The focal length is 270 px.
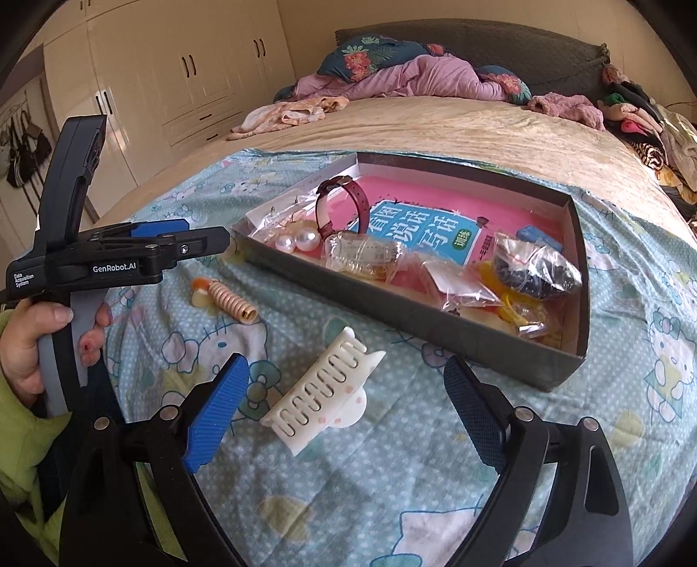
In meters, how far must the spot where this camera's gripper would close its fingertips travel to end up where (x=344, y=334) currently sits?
0.018

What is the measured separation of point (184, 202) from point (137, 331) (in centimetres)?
33.2

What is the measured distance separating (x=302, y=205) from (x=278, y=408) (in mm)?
186

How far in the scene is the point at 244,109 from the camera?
200.4 cm

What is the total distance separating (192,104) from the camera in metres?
1.566

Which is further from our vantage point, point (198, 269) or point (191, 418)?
point (198, 269)

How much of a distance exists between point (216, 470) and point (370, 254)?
0.634ft

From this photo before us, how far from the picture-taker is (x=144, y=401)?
0.561 feet

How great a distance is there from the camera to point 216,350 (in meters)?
0.195

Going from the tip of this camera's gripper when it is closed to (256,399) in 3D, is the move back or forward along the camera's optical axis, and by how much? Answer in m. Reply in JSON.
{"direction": "forward", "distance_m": 0.033}

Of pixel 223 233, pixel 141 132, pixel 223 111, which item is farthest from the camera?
pixel 223 111

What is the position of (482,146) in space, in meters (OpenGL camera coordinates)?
(0.278, 0.286, -0.441)

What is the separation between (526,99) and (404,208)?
1.370 m

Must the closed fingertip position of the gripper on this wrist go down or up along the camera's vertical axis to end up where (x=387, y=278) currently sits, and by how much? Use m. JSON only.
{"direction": "up", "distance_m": 0.042}

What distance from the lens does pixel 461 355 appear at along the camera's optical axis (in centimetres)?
15.6

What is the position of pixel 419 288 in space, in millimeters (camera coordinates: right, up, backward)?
(55, -2, -195)

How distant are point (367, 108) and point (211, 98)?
5.655 ft

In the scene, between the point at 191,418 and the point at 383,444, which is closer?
the point at 191,418

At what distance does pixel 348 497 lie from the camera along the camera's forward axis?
4.40 inches

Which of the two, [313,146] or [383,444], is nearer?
[383,444]

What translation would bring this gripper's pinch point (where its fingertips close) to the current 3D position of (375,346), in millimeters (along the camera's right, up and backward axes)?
(18, -3, -42)

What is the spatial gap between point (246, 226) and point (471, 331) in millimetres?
231

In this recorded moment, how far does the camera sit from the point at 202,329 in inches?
8.35

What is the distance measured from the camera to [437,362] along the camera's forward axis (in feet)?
0.516

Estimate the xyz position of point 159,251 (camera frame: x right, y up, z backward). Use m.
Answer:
(-0.096, 0.018, -0.113)

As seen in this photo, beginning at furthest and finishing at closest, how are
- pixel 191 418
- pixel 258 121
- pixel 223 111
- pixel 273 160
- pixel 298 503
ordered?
1. pixel 223 111
2. pixel 258 121
3. pixel 273 160
4. pixel 298 503
5. pixel 191 418

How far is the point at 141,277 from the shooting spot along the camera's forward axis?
108 mm
